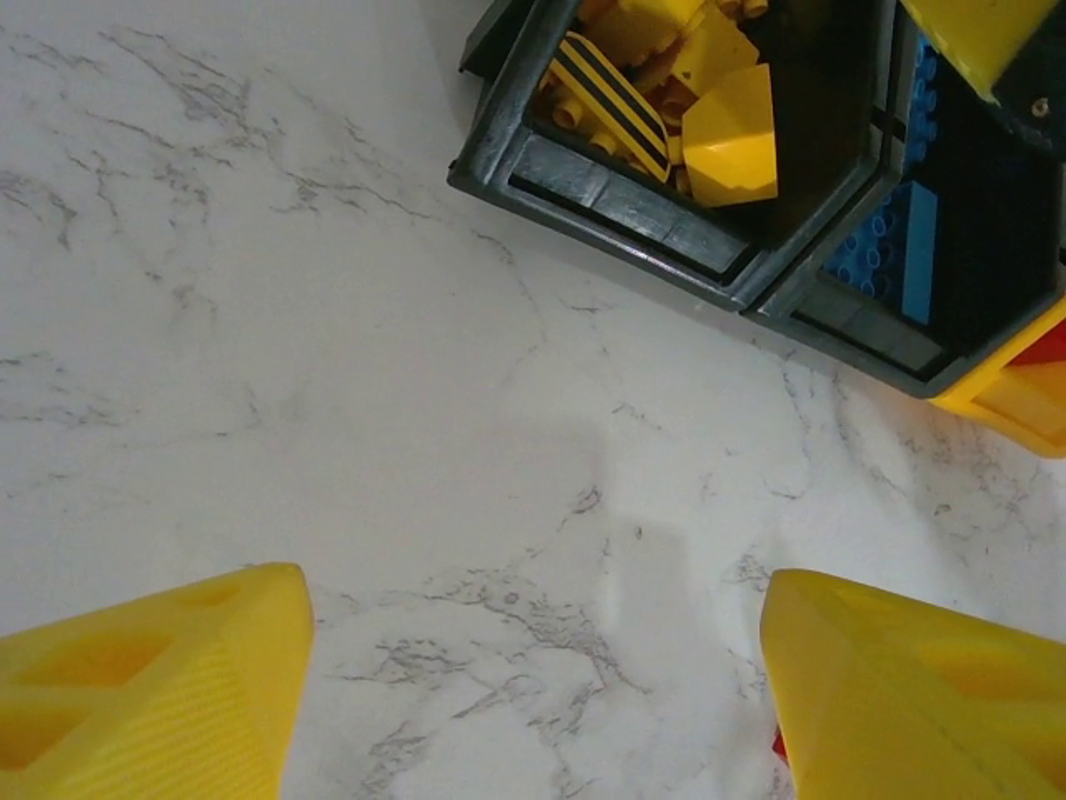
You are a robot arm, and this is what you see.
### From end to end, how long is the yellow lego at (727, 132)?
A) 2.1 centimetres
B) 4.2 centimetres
B

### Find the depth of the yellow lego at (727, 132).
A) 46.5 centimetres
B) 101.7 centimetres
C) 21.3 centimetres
C

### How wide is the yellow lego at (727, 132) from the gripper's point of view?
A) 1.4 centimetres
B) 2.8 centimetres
B

